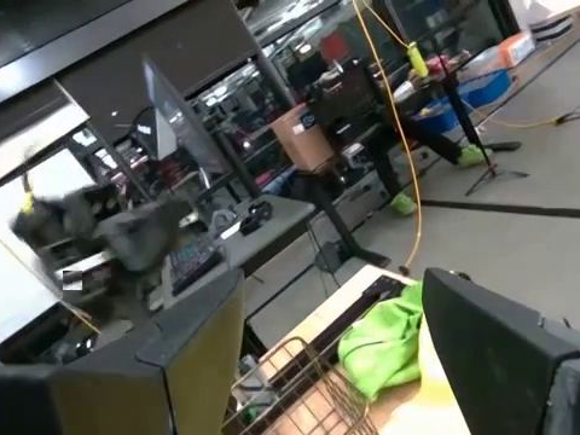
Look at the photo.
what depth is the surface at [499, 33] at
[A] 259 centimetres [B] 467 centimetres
[B]

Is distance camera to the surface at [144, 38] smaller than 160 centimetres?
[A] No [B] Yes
[A]

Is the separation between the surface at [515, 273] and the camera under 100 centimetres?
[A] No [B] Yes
[A]

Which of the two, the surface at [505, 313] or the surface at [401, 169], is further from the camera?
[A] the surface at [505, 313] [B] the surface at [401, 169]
[B]

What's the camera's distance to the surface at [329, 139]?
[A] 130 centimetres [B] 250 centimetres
[B]

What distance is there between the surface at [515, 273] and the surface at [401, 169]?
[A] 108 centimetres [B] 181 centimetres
[B]

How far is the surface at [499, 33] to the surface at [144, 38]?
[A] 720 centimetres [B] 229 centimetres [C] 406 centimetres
[C]

